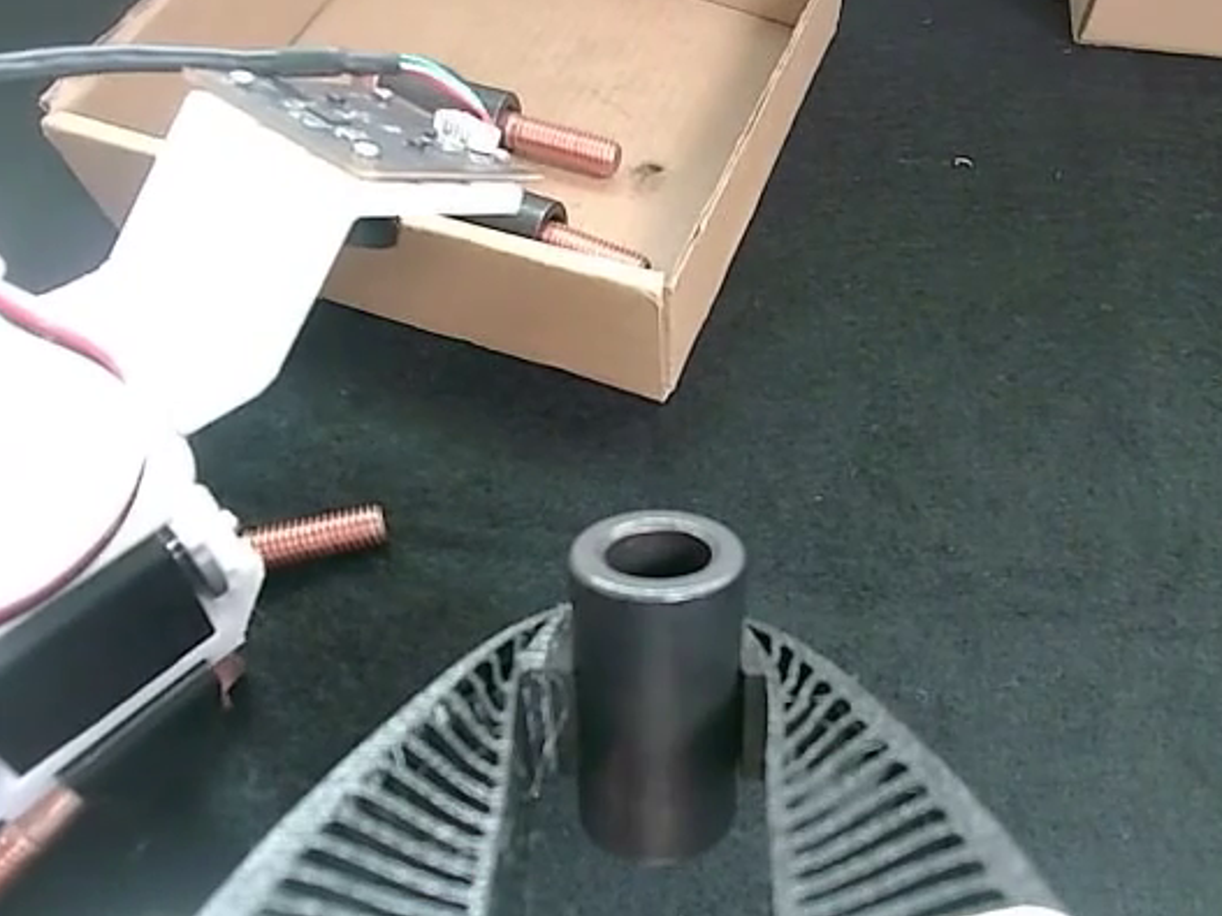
To fit around the dark sleeve, the fingers should spread 0.8 in.
The true length of the dark sleeve, not its pixel size, is 1.7 in.
